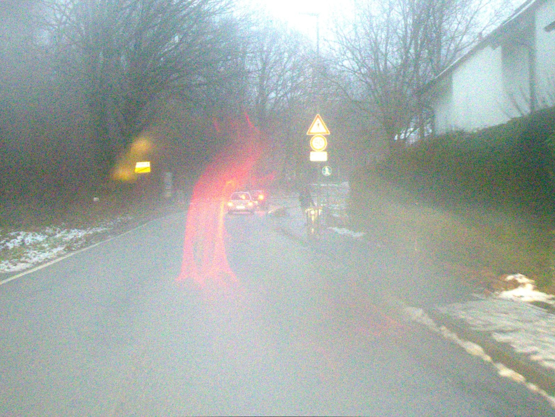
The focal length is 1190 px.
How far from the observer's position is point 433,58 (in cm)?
4718

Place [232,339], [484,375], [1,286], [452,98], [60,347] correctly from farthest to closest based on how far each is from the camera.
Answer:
[452,98] > [1,286] > [232,339] > [60,347] > [484,375]

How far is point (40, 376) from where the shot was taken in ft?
32.3

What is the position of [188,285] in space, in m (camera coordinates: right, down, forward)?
(-1.43, 1.24, 19.24)

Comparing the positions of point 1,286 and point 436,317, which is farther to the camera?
point 1,286

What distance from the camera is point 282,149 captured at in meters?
43.1

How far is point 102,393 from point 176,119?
5909 cm

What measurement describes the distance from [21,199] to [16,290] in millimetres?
22411

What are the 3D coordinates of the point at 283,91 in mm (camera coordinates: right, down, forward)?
(236, -4201, 42927)

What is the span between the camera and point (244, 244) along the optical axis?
43110 millimetres

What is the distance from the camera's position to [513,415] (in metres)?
8.24

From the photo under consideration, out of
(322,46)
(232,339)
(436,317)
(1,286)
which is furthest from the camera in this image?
(322,46)

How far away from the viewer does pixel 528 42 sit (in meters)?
27.5

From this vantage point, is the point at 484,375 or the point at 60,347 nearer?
the point at 484,375

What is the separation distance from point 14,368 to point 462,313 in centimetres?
534

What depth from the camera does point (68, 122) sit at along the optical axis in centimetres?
4751

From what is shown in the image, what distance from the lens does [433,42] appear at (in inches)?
1848

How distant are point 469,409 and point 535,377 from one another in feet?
3.67

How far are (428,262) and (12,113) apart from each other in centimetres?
1983

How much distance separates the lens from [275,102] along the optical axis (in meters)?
43.2

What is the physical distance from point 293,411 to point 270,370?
1.89 meters

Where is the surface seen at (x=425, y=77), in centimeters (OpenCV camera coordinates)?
(589, -516, 4724)
